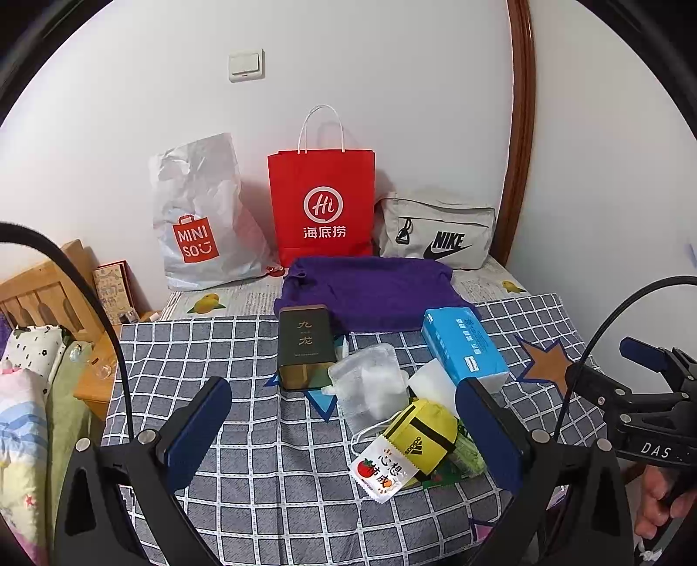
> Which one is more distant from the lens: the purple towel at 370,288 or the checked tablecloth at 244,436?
The purple towel.
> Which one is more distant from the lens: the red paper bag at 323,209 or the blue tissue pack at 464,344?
The red paper bag.
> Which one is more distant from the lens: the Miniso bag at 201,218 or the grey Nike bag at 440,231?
The grey Nike bag.
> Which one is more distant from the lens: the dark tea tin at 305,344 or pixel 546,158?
Pixel 546,158.
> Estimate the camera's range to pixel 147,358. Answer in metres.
Around 0.379 metres.
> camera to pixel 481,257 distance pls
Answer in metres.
Around 0.656 metres.
